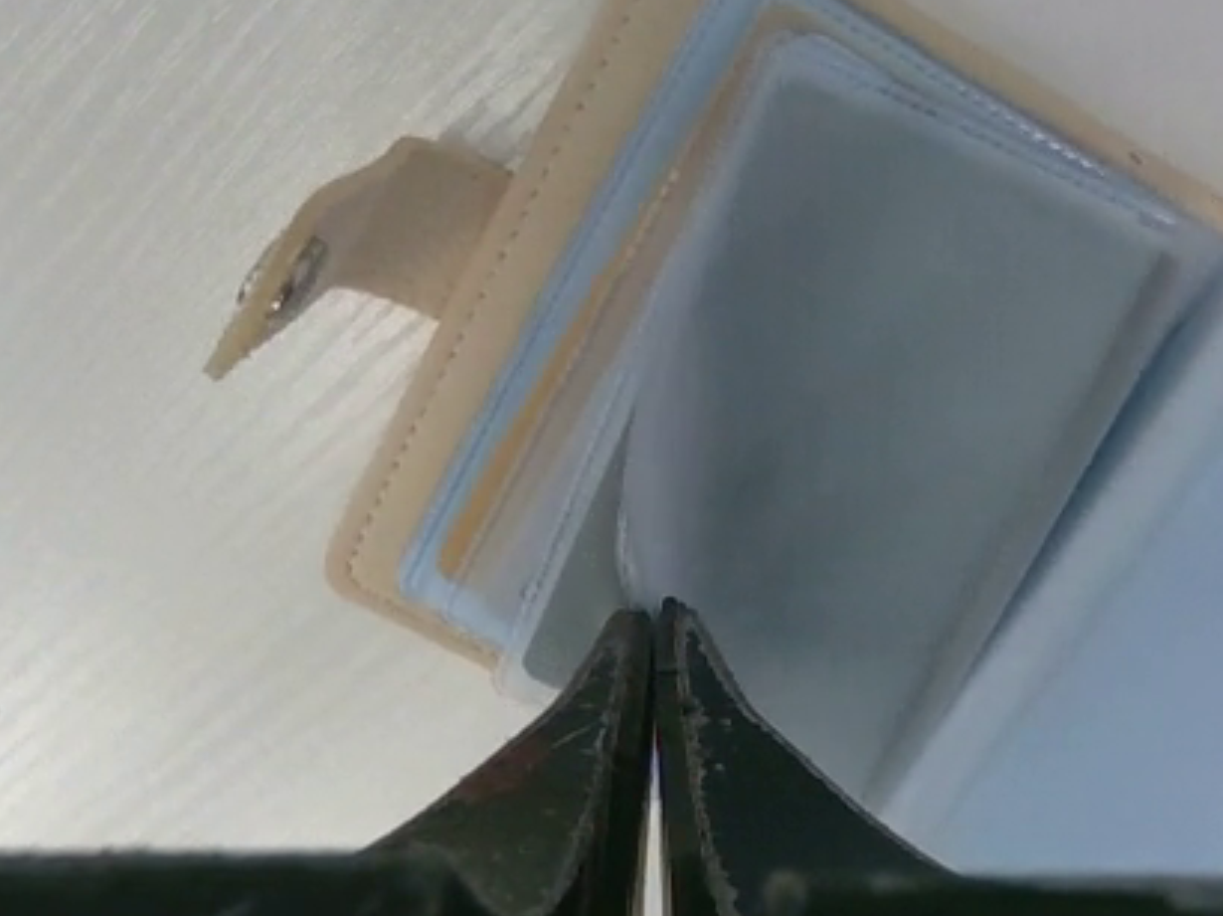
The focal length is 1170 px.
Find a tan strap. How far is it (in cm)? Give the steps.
Pixel: (392, 228)
Endpoints: (284, 233), (437, 315)
Span in the image = sqrt((437 - 284)^2 + (315 - 233)^2) = 174 px
Physical span ≈ 2.1 cm
Distance = focal length * physical span / span in the image = 1170 * 2.1 / 174 = 14.1 cm
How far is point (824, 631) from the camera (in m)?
0.158
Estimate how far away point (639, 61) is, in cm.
14.2
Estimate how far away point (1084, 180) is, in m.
0.144
